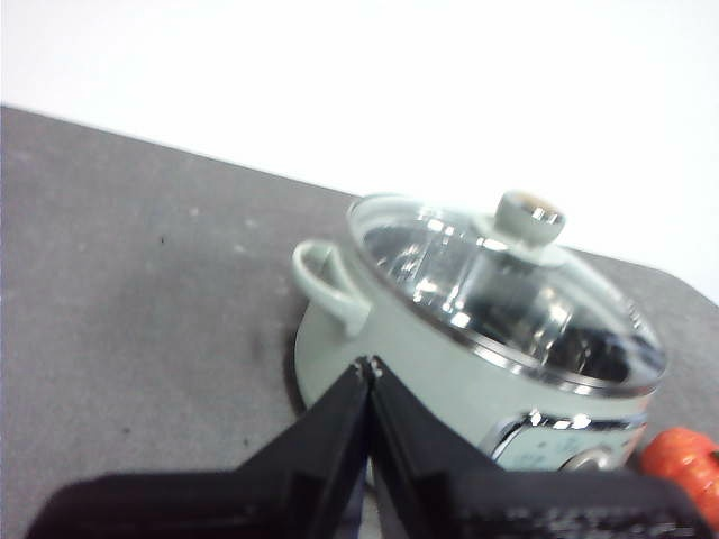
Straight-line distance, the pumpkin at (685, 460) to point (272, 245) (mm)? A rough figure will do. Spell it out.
Four hundred fifty-one millimetres.
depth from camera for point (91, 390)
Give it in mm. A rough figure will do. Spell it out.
Three hundred thirty millimetres.
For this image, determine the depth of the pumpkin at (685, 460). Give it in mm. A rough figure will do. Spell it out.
Four hundred fourteen millimetres.
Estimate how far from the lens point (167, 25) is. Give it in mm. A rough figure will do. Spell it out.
Six hundred sixty-eight millimetres.
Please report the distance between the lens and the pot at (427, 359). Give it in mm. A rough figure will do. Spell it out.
Two hundred seventy-eight millimetres.
